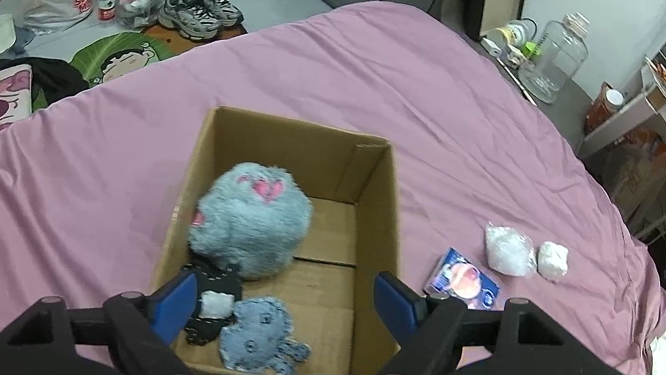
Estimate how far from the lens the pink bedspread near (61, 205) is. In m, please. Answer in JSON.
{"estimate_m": 0.299}
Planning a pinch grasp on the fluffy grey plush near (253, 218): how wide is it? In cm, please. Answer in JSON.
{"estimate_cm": 7.9}
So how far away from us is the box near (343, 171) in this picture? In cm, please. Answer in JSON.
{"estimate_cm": 32.7}
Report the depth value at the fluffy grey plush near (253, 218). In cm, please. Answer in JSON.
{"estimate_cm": 26.4}
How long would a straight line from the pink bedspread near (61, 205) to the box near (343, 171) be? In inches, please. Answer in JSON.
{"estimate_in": 10.4}
